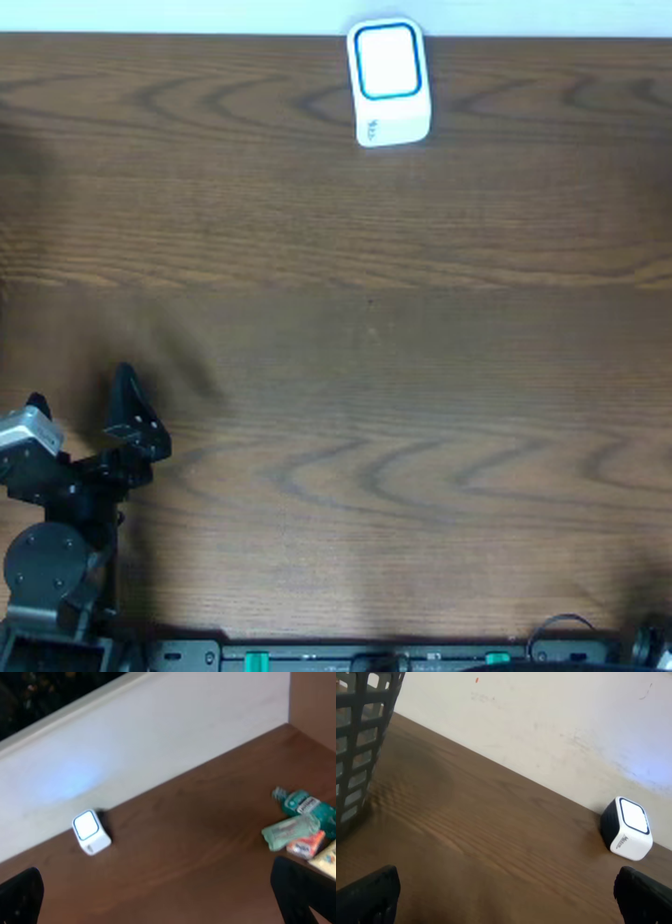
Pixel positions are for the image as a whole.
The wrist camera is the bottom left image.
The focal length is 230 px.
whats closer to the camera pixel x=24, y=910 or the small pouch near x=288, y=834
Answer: pixel x=24, y=910
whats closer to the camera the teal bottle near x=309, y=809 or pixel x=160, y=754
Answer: teal bottle near x=309, y=809
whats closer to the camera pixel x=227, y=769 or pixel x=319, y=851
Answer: pixel x=319, y=851
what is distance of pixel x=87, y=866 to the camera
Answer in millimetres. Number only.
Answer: 712
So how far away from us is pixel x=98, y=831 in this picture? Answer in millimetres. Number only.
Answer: 694
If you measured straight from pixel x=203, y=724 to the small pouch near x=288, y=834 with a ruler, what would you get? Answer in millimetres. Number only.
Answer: 404
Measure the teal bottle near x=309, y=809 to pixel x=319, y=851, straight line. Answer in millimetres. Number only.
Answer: 105
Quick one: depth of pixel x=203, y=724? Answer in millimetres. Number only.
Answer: 732
